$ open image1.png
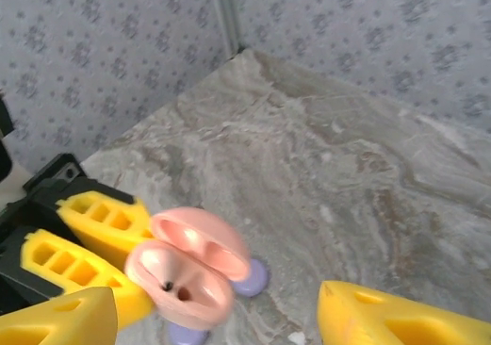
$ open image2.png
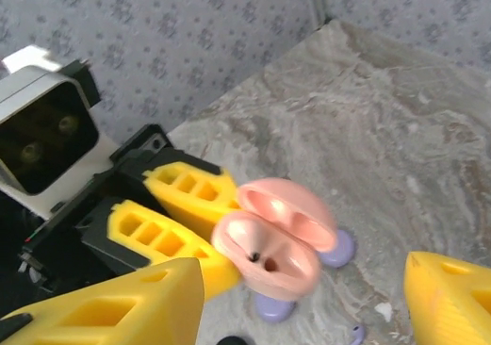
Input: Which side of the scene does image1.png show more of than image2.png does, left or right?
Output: right
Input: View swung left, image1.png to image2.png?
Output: yes
